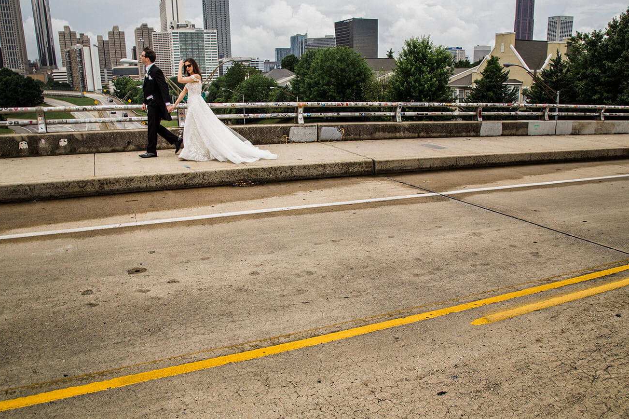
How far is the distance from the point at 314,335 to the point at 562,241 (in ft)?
11.9

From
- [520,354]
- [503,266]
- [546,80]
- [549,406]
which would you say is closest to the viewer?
[549,406]

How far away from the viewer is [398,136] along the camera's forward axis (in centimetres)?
1339

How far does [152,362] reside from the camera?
2986 millimetres

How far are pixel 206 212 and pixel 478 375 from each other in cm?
465

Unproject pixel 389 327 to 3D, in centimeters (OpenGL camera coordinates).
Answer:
(57, -88, -340)

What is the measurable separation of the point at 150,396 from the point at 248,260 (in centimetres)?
218

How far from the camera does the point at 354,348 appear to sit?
3.13m

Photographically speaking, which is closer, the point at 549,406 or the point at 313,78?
the point at 549,406

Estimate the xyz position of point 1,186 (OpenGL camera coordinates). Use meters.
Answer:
(-4.79, 0.35, -7.08)

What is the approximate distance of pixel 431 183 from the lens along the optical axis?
859 centimetres

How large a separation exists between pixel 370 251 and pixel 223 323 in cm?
205

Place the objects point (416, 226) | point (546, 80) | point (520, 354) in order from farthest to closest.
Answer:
point (546, 80)
point (416, 226)
point (520, 354)

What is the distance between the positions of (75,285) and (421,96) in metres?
54.5

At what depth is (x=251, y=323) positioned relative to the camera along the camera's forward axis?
3.47 m

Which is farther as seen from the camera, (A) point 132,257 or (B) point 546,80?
(B) point 546,80

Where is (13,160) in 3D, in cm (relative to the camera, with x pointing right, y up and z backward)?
(-603, 99, -927)

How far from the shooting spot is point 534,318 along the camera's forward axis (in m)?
3.52

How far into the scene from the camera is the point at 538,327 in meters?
3.40

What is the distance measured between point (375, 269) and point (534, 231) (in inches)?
98.5

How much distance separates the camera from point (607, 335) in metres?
3.28

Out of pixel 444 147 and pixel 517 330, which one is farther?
pixel 444 147

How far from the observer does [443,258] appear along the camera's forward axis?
481 cm
